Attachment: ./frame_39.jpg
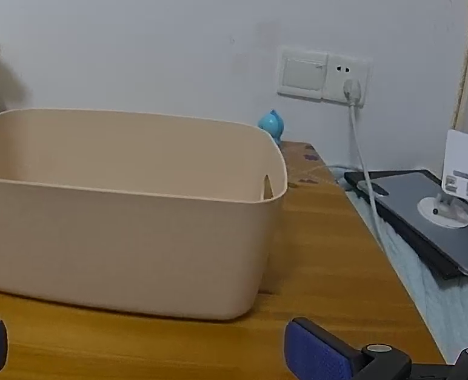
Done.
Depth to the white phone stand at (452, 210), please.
28.7 inches
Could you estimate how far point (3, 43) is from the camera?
28.4 inches
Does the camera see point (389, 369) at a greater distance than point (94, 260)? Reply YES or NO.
NO
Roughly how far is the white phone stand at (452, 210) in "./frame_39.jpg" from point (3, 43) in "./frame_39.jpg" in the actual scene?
33.7 inches
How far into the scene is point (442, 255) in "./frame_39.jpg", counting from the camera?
24.6 inches
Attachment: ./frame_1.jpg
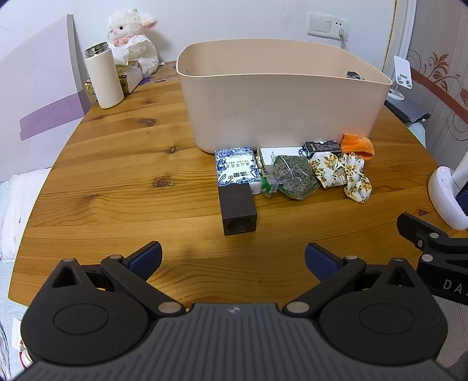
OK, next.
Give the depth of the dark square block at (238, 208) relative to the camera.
7.9 inches
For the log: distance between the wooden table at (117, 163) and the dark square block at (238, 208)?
8.3 inches
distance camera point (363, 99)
9.1 inches
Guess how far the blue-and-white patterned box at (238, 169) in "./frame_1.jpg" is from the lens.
9.7 inches
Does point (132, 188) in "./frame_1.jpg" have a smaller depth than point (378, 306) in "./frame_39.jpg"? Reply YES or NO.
YES
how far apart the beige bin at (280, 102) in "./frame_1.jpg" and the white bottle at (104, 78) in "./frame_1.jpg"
15.1 inches
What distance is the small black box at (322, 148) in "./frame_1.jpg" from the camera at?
10.6 inches
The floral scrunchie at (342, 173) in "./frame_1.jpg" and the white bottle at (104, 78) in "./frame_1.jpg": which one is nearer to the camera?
the floral scrunchie
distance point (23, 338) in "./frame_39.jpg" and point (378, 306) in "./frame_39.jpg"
12.7 inches
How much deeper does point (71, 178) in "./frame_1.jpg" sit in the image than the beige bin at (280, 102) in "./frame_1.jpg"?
1.6 inches
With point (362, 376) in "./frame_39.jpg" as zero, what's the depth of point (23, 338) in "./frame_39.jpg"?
9.0 inches
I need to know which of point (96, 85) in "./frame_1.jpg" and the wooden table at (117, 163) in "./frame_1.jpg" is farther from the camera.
point (96, 85) in "./frame_1.jpg"
